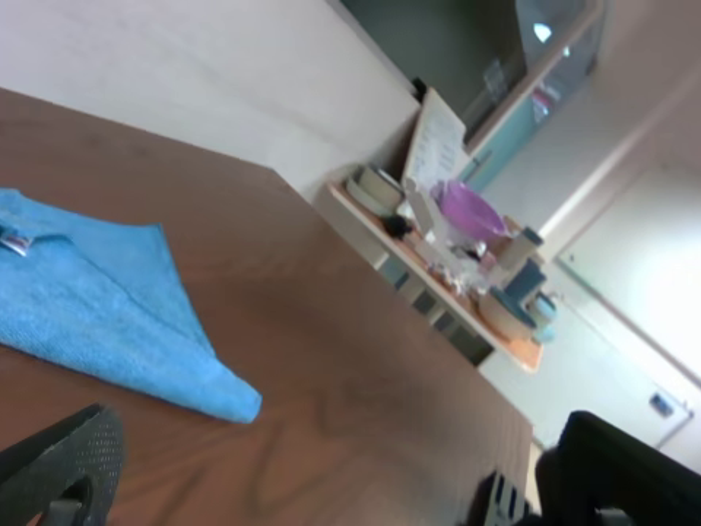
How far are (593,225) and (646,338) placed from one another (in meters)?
0.745

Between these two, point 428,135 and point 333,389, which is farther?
point 428,135

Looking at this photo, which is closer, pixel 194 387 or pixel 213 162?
pixel 194 387

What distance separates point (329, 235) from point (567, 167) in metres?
2.388

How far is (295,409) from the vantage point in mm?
459

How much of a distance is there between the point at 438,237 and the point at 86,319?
127.1 centimetres

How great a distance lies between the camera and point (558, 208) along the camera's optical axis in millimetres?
2938

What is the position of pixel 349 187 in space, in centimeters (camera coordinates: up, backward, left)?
(23.5, -148.7, 0.4)

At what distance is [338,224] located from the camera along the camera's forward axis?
1.421 m

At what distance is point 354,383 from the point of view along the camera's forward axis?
578 millimetres

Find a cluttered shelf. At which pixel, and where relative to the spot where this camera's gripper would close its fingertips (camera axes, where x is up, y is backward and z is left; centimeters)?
(465, 235), offset (13.8, -175.1, -44.4)

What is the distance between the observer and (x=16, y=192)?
0.412m

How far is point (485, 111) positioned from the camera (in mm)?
2025

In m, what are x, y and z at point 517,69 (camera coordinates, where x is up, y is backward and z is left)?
(0.813, -2.005, -0.701)

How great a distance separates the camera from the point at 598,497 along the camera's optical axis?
0.270ft

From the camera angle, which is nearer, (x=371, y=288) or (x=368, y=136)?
(x=371, y=288)

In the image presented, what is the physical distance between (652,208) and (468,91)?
169.4 centimetres

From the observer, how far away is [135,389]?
34.2cm
